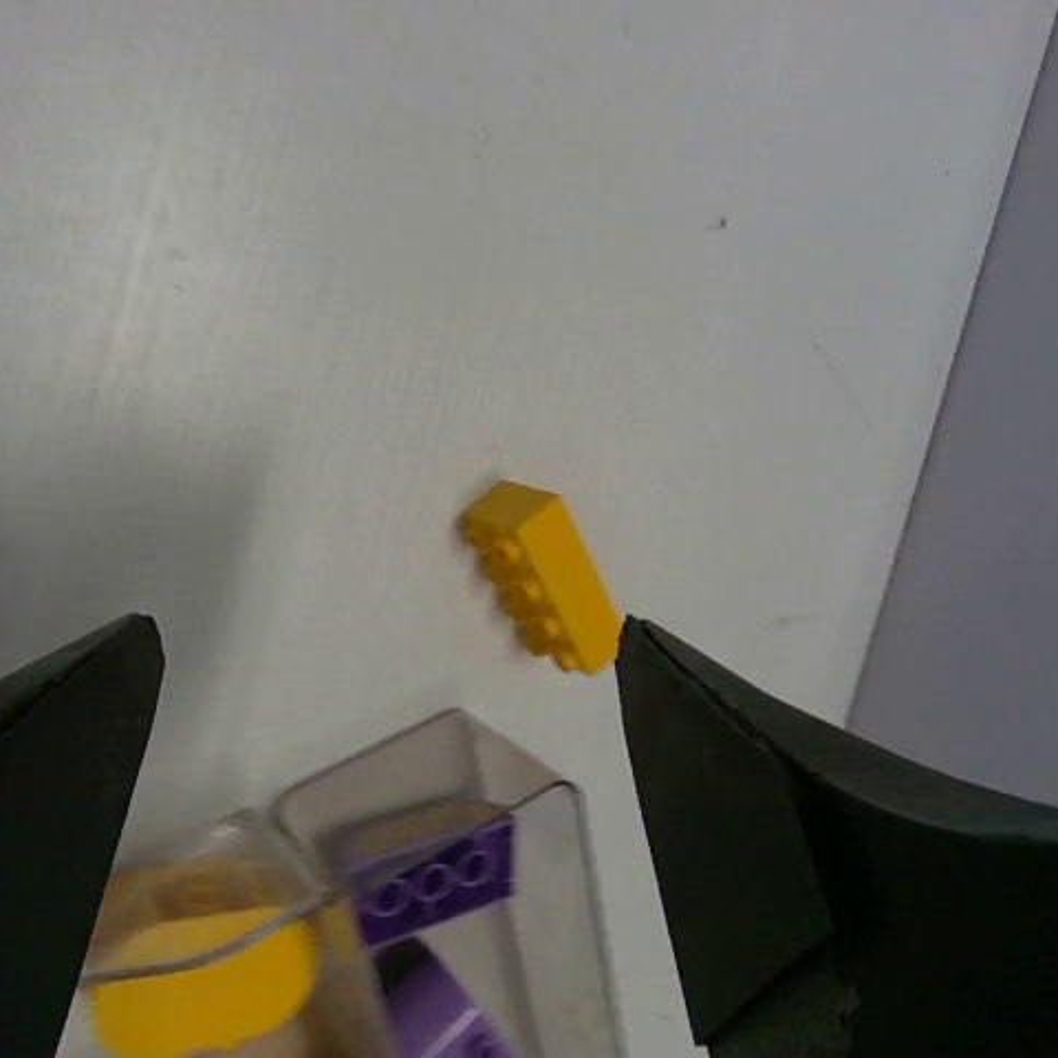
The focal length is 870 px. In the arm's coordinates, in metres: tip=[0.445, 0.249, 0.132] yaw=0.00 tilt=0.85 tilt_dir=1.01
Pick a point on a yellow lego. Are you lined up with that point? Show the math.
Yellow lego: pixel (521, 527)
Where the gripper would land, going straight down: (193, 531)
Gap right in the image ≈ 0.090 m
Gap up in the image ≈ -0.001 m
Image right, in the arm's axes = (cos(yaw), sin(yaw)) = (cos(0.00), sin(0.00)) = (1.000, 0.000)
Image up, in the arm's axes = (-sin(yaw), cos(yaw)) = (0.000, 1.000)
Move = gap right · image right + gap up · image up = 0.090 · (1.000, 0.000) + (-0.001) · (0.000, 1.000) = (0.090, -0.001) m
Target = tip + move = (0.445, 0.249) + (0.090, -0.001) = (0.535, 0.248) m
Length of the move = √(0.090² + (-0.001)²) = 0.090 m
Lined up (within 0.02 m)? 0.090 ≥ 0.02, so no
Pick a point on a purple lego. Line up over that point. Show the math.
Purple lego: pixel (437, 1023)
Where the gripper would land, going straight down: (193, 531)
Gap right in the image ≈ 0.062 m
Gap up in the image ≈ -0.162 m
Image right, in the arm's axes = (cos(yaw), sin(yaw)) = (cos(0.00), sin(0.00)) = (1.000, 0.000)
Image up, in the arm's axes = (-sin(yaw), cos(yaw)) = (0.000, 1.000)
Move = gap right · image right + gap up · image up = 0.062 · (1.000, 0.000) + (-0.162) · (0.000, 1.000) = (0.062, -0.162) m
Target = tip + move = (0.445, 0.249) + (0.062, -0.162) = (0.507, 0.087) m
Length of the move = √(0.062² + (-0.162)²) = 0.173 m
Already lined up (within 0.02 m)? 0.173 ≥ 0.02, so no
